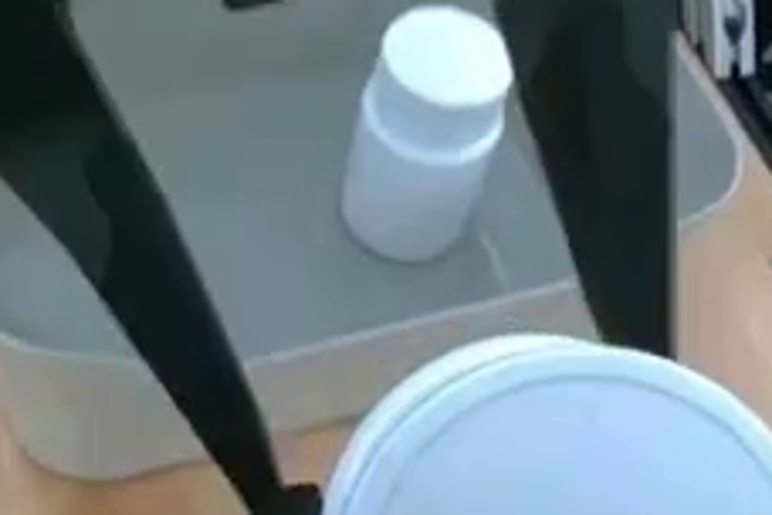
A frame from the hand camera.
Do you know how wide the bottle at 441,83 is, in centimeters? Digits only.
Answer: 3.7
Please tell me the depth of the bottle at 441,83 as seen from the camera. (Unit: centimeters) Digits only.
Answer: 27.9
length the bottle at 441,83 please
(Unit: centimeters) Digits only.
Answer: 7.4
